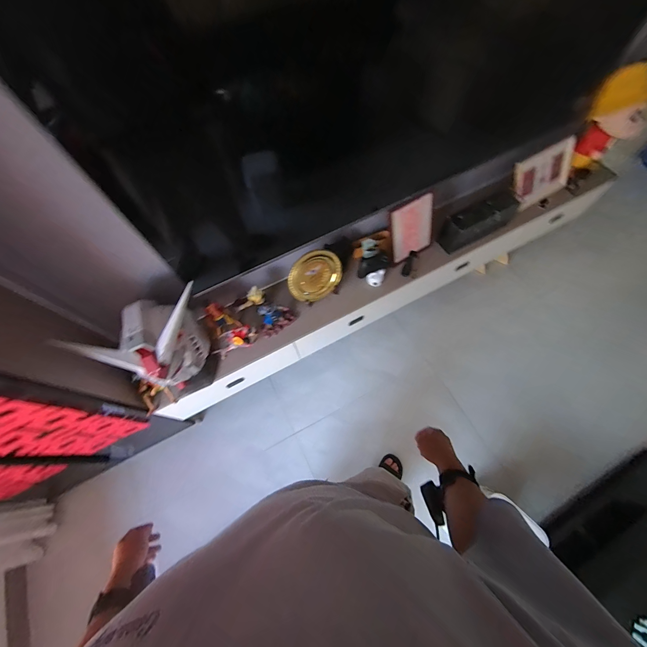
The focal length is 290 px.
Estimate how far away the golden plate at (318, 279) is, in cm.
115.1
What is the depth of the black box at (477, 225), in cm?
128.6
